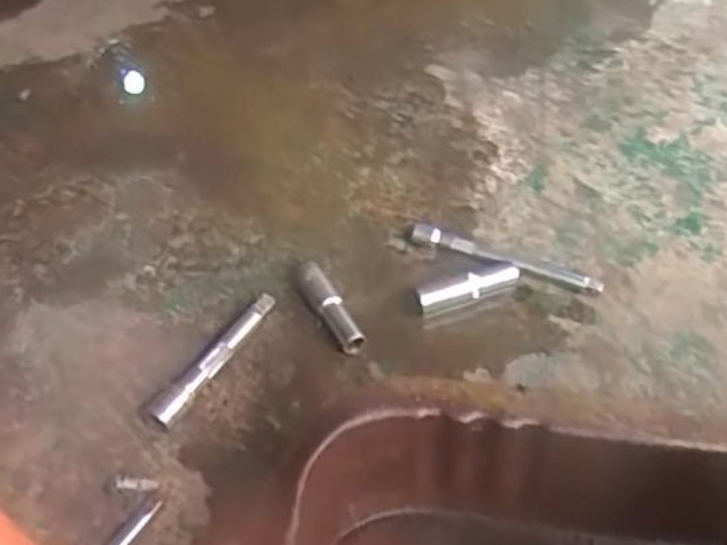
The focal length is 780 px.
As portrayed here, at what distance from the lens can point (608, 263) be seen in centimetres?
60.8

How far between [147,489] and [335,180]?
314mm

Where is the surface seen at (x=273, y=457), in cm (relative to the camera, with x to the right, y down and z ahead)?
(-5.8, 12.0, 50.9)

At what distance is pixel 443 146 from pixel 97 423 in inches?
14.95

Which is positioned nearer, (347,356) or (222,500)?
(222,500)

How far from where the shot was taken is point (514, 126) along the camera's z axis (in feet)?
2.397

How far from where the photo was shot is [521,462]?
16.79 inches

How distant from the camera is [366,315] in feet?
1.931

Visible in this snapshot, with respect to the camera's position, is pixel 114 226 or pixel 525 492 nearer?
pixel 525 492

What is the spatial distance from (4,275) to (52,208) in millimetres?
80

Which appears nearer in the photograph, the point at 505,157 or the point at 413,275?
the point at 413,275

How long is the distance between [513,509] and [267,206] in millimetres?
339

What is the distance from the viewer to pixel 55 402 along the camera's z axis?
1.795 feet

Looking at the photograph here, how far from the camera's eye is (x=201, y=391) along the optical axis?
546 mm

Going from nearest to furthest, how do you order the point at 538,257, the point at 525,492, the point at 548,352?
the point at 525,492 → the point at 548,352 → the point at 538,257

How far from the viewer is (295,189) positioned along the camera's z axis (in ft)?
2.271

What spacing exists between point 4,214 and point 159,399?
269mm

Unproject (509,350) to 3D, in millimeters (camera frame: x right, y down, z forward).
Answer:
(104, 55, 558)

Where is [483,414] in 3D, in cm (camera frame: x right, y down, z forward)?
(6.2, 7.3, 40.6)

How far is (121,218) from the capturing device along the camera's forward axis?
0.666 m

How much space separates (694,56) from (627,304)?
34.3cm

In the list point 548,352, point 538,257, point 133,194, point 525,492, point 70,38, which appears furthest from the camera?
point 70,38

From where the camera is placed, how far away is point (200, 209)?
2.199 feet
